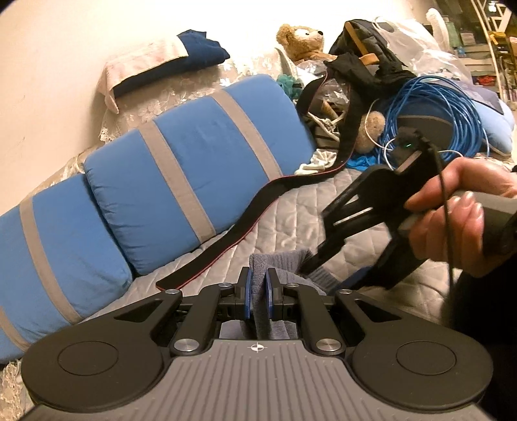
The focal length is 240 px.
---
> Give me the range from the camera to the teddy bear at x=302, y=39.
Roughly 73.3 centimeters from the viewpoint.
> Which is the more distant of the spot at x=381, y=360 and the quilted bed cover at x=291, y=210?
The quilted bed cover at x=291, y=210 is more distant.
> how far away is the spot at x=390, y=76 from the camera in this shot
About 51.5 centimeters from the camera.
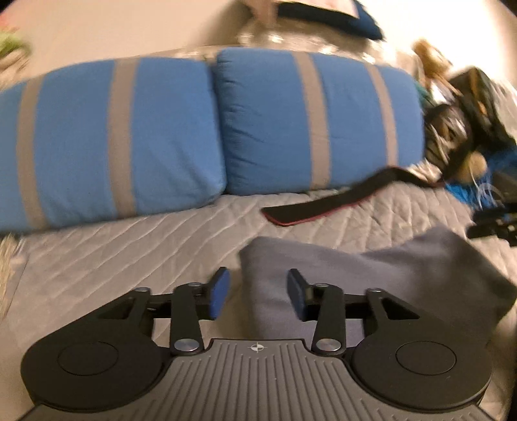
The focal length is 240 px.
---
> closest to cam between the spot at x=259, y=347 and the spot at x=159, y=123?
That would be the spot at x=259, y=347.
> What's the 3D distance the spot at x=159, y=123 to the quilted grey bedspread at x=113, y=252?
That's roughly 24.1 centimeters.
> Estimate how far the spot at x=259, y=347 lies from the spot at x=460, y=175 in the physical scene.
Best guess: 73.1 centimeters.
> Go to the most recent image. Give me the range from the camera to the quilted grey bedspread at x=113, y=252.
Looks like 37.2 centimeters.
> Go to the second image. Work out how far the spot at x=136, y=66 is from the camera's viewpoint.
Around 33.6 centimeters.
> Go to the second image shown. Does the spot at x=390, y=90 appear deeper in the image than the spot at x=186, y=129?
Yes
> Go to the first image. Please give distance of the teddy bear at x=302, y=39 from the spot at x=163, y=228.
They're about 83.6 centimeters apart.
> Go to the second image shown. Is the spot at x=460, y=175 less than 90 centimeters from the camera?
Yes
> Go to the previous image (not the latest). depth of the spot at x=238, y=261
Looks like 46.4 centimeters.
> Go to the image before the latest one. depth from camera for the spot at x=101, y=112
It's roughly 62.0 centimeters from the lens.
